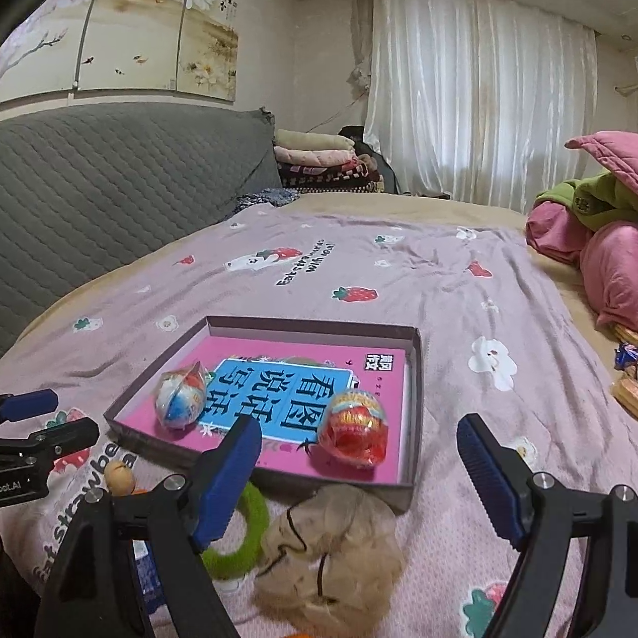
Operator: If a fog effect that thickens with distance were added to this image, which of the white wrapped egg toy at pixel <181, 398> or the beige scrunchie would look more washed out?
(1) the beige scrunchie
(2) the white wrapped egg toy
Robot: (2)
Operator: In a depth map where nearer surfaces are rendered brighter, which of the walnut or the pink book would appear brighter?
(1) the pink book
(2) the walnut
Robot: (2)
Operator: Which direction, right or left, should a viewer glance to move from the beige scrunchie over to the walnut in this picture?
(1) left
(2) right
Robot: (1)
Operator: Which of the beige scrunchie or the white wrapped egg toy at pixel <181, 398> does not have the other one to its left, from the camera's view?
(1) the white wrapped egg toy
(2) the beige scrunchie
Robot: (1)
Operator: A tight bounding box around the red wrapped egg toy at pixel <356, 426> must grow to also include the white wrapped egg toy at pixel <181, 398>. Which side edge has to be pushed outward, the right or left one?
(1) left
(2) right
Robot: (1)
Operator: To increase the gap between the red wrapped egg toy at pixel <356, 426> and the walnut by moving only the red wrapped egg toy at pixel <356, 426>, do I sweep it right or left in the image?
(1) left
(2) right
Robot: (2)
